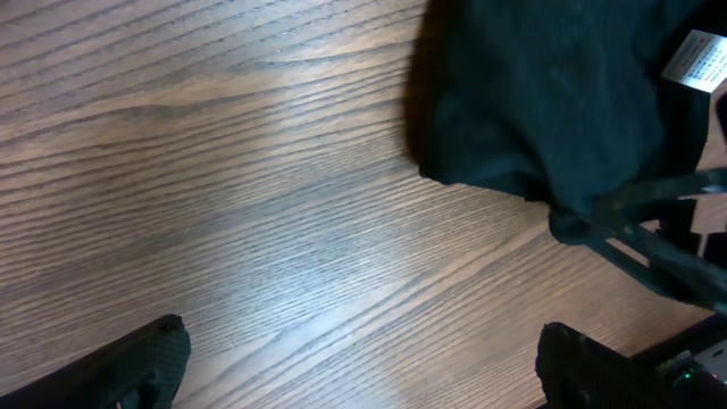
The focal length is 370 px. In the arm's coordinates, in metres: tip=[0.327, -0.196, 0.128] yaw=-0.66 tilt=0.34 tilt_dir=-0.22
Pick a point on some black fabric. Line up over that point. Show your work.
Black fabric: at (561, 120)
Where the gripper would land: (293, 193)
Offset right in the picture ≈ 0.156 m
Offset up in the picture ≈ 0.044 m
Picture right, in the arm's axes = (cos(yaw), sin(yaw)) = (cos(-0.66), sin(-0.66)) = (0.790, -0.613)
Picture up, in the arm's axes = (-sin(yaw), cos(yaw)) = (0.613, 0.790)
Move = offset right * picture right + offset up * picture up = 0.156 * (0.790, -0.613) + 0.044 * (0.613, 0.790) = (0.150, -0.061) m
New position = tip + move = (0.327, -0.196) + (0.150, -0.061) = (0.477, -0.257) m
Distance to move = sqrt(0.150^2 + (-0.061)^2) = 0.162 m
Lined up already (within 0.02 m)? 0.162 >= 0.02, so no
